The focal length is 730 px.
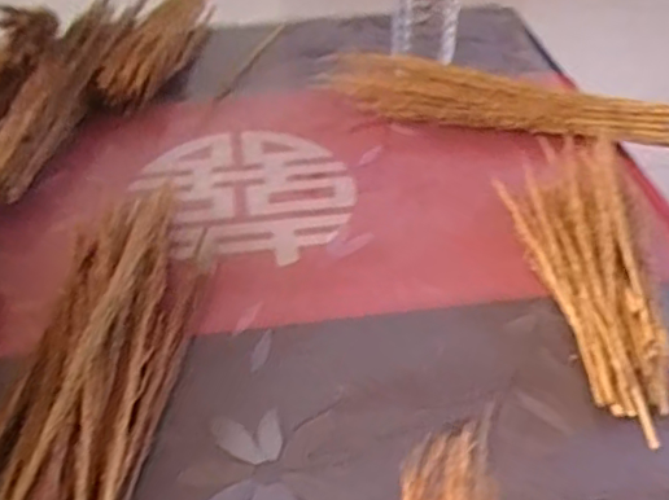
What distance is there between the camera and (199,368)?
1.607ft

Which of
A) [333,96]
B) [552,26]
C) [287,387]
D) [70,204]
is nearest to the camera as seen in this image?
[287,387]

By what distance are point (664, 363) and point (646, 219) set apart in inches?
5.71

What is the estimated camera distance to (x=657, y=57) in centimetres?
238.8

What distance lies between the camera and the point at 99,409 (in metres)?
0.438

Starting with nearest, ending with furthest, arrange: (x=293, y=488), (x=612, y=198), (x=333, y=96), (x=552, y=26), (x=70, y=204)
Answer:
(x=293, y=488)
(x=612, y=198)
(x=70, y=204)
(x=333, y=96)
(x=552, y=26)

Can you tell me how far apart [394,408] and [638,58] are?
228.1 cm

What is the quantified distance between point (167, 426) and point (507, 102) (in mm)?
430

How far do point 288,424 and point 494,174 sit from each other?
0.312 metres

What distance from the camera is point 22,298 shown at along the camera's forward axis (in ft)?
1.843

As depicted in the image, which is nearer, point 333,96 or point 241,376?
point 241,376

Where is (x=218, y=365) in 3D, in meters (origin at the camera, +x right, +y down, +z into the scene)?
(-0.078, 0.078, 0.492)

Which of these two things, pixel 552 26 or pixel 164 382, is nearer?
pixel 164 382

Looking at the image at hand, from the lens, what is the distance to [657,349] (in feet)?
1.535

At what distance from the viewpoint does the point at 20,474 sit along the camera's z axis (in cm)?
41.8

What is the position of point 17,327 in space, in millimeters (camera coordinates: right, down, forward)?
(-229, 56, 523)

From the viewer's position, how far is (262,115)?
0.814m

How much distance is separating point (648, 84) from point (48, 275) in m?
2.261

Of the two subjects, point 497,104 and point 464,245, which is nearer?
point 464,245

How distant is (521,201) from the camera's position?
1.984ft

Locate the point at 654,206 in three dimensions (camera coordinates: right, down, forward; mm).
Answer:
(259, -35, 593)

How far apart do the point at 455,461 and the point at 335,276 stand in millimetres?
250

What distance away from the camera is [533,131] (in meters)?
0.687
